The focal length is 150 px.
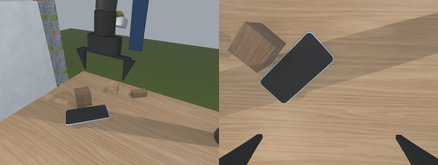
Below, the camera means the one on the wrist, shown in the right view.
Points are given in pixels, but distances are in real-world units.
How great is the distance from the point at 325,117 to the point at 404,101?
0.173 m

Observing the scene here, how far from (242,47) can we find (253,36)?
0.091 feet

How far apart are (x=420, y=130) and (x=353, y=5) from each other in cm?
30.4

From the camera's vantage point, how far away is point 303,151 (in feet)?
1.213

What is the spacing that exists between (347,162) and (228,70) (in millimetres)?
349

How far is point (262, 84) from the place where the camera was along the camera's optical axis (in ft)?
0.993

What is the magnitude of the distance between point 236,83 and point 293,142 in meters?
0.186

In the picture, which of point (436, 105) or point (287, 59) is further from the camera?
point (436, 105)

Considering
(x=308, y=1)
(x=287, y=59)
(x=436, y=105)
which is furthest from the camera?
(x=436, y=105)

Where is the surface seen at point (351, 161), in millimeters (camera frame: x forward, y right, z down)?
(377, 57, 200)

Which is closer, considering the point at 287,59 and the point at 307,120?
the point at 287,59

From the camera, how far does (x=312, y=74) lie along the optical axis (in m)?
0.292

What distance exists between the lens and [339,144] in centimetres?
35.9

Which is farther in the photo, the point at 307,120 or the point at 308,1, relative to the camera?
the point at 307,120

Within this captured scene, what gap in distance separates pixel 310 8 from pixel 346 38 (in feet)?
0.271

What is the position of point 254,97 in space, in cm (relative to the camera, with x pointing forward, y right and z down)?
(32.3, -16.0, 3.3)

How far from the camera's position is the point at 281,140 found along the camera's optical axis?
361mm

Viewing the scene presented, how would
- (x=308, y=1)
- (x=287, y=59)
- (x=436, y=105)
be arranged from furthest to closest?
1. (x=436, y=105)
2. (x=287, y=59)
3. (x=308, y=1)

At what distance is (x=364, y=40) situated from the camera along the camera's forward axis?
0.275m

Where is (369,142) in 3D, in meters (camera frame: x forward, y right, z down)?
(0.355, 0.098, 0.143)

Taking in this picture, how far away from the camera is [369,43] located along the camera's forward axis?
277 mm

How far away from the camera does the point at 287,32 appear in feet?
0.900

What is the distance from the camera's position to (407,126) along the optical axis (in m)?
0.336
